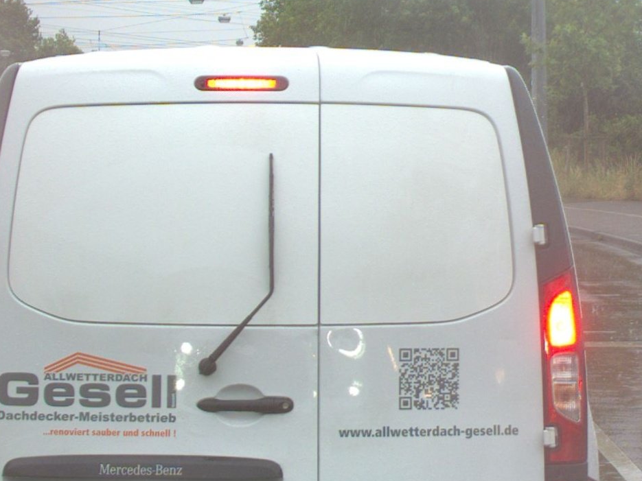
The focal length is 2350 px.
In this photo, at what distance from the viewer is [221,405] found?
19.0ft

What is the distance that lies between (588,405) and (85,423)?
126cm

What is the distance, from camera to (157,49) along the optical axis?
19.1 ft

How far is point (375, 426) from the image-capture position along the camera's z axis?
5774mm

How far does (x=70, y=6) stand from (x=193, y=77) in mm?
350

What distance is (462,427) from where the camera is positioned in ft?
19.0

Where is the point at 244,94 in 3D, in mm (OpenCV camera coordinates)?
(-188, -360, 5839)

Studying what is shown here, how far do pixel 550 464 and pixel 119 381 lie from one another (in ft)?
3.55

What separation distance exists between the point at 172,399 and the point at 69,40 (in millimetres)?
907

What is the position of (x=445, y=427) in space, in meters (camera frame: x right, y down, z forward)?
(0.31, 0.46, 5.79)

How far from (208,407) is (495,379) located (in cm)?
71

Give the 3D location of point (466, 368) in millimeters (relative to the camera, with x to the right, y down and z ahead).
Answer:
(361, 316, 5838)

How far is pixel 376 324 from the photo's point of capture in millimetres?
5783

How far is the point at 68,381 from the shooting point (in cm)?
582

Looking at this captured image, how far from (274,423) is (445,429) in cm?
42

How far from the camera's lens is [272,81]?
231 inches

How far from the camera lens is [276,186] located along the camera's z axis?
580 centimetres

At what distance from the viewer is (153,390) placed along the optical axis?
5.79m
